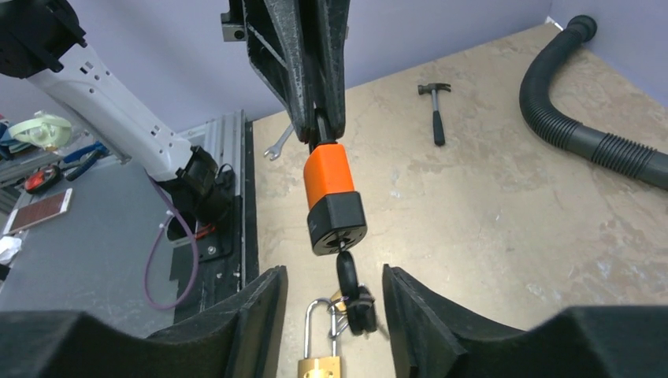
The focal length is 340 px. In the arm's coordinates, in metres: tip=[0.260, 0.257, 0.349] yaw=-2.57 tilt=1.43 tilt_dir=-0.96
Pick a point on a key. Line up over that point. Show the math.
Key: pixel (346, 272)
Where the gripper would land: (336, 279)
Offset right in the image ≈ 0.004 m
Offset up in the image ≈ 0.003 m
Image right, in the arm's axes = (cos(yaw), sin(yaw)) = (cos(-2.57), sin(-2.57)) = (-0.841, -0.541)
Image up, in the arm's axes = (-sin(yaw), cos(yaw)) = (0.541, -0.841)
Move = offset right × image right + offset up × image up = 0.004 × (-0.841, -0.541) + 0.003 × (0.541, -0.841) = (-0.002, -0.005) m
Target = tip + move = (0.260, 0.257) + (-0.002, -0.005) = (0.258, 0.252) m
Length of the move = √((-0.002)² + (-0.005)²) = 0.005 m
Already lined up (within 0.02 m)? 0.005 < 0.02, so yes
